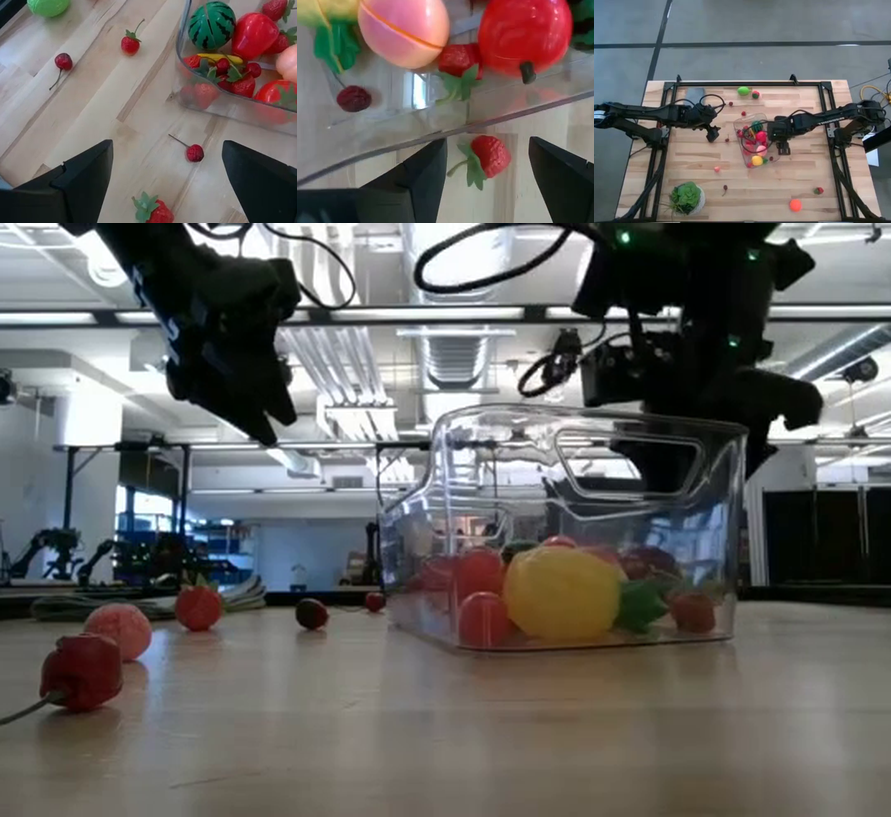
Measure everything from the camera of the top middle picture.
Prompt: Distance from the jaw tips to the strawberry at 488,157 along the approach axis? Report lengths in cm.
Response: 2.6 cm

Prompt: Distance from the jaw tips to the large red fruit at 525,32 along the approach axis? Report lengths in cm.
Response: 2.2 cm

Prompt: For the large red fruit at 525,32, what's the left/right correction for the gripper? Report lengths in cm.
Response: 1.7 cm right

